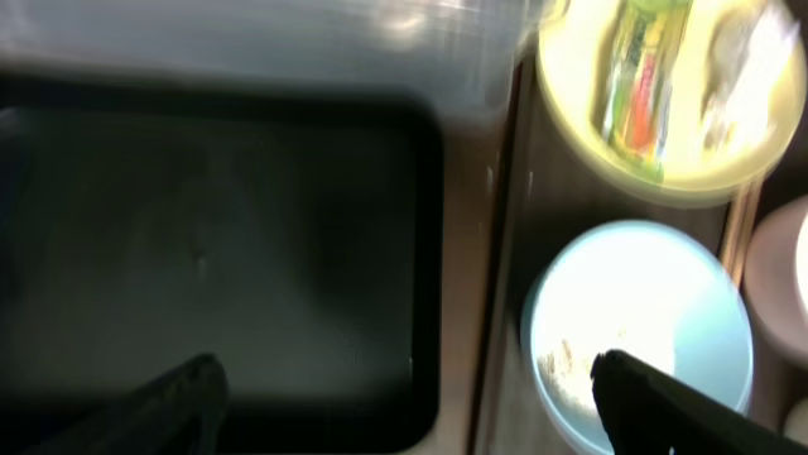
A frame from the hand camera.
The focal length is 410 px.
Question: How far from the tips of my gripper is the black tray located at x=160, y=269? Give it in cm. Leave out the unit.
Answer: 19.5

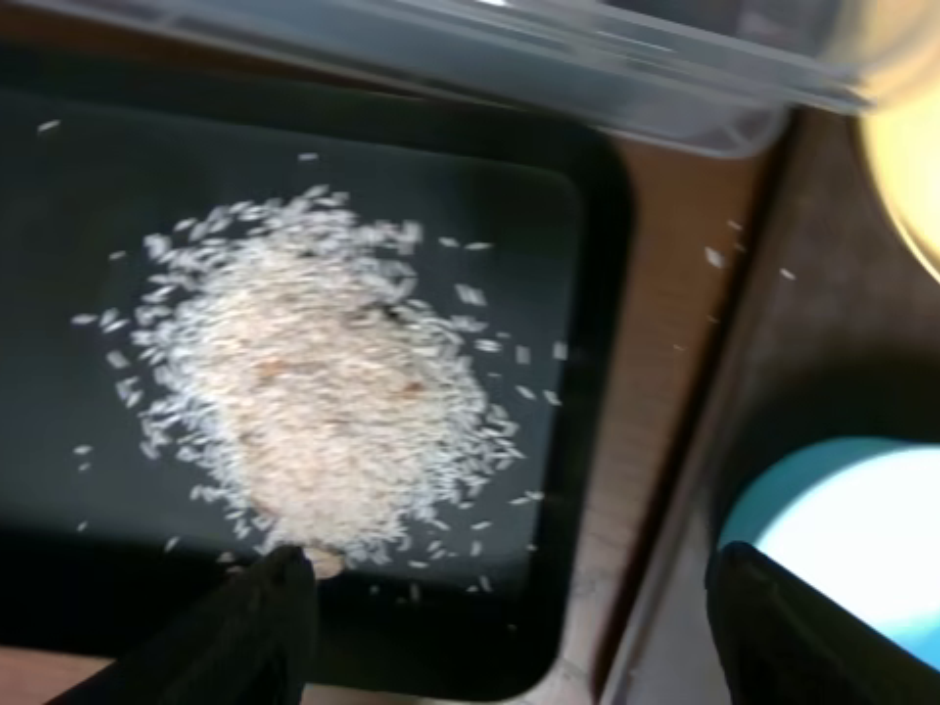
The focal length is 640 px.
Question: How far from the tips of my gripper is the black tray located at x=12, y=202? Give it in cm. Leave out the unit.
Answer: 22.5

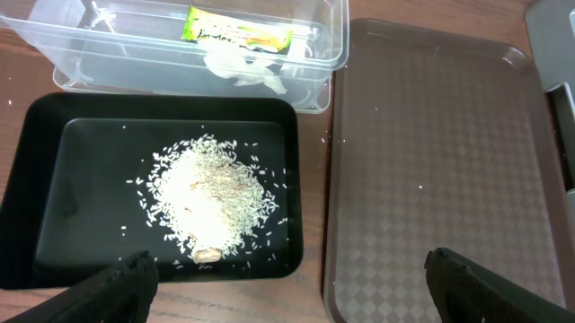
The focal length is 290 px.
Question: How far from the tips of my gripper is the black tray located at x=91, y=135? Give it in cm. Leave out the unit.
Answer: 32.4

